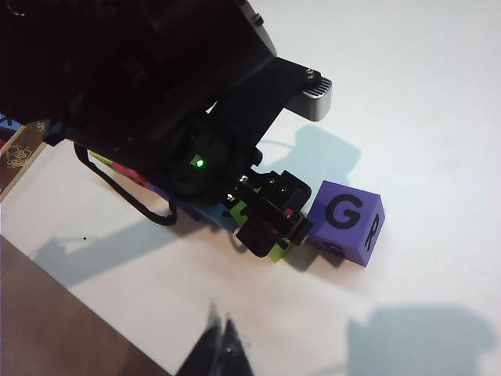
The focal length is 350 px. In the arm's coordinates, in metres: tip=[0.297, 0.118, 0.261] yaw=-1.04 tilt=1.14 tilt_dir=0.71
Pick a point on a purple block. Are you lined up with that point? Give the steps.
Purple block: at (347, 215)
Where the gripper would land if it went straight down: below the picture
Error right in the picture ≈ 0.017 m
Error up in the picture ≈ 0.116 m
Picture right, in the arm's axes = (cos(yaw), sin(yaw)) = (cos(-1.04), sin(-1.04)) = (0.506, -0.862)
Picture up, in the arm's axes = (-sin(yaw), cos(yaw)) = (0.862, 0.506)
Move = error right × picture right + error up × picture up = 0.017 × (0.506, -0.862) + 0.116 × (0.862, 0.506) = (0.109, 0.044) m
New position = tip + move = (0.297, 0.118) + (0.109, 0.044) = (0.406, 0.162) m
Distance to move = √(0.109² + 0.044²) = 0.118 m
Lined up (within 0.02 m)? 0.118 ≥ 0.02, so no
